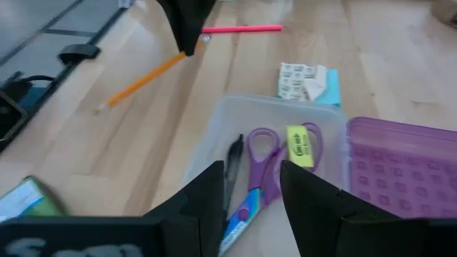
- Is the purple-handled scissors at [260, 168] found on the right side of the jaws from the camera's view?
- Yes.
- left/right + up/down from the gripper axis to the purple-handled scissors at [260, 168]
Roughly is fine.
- 19 mm right, 55 mm down.
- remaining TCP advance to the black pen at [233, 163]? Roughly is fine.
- 105 mm.
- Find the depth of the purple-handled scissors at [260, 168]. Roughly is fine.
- 218 mm.
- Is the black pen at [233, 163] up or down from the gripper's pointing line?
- Down.
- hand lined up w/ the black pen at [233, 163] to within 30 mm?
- No.
